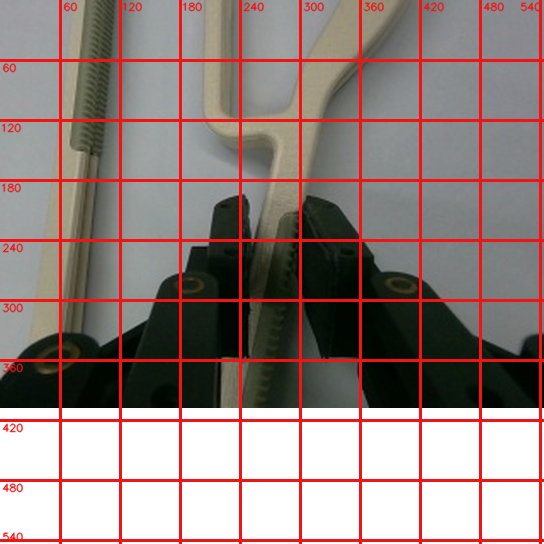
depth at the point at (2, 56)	15.3 centimetres
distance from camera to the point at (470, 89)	11.4 centimetres
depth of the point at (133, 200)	12.9 centimetres
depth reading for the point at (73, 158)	12.8 centimetres
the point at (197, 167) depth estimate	12.6 centimetres
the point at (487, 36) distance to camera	11.6 centimetres
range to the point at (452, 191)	11.0 centimetres
